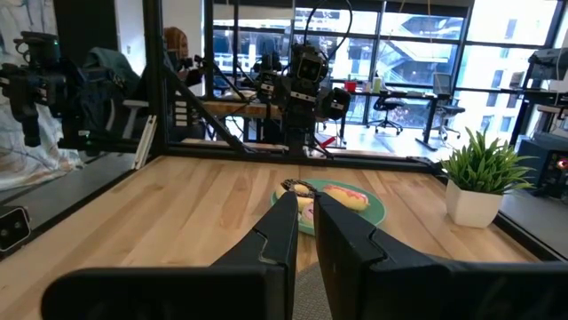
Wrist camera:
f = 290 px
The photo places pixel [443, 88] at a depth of 151.0 inches.
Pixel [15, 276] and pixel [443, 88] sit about 174.1 inches from each other.
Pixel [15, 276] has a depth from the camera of 13.0 inches.
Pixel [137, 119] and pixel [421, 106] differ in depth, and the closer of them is pixel [137, 119].
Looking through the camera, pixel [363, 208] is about 19.4 inches away.
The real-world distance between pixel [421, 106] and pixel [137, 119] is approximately 154.7 inches.
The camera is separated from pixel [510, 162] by 17.5 inches.
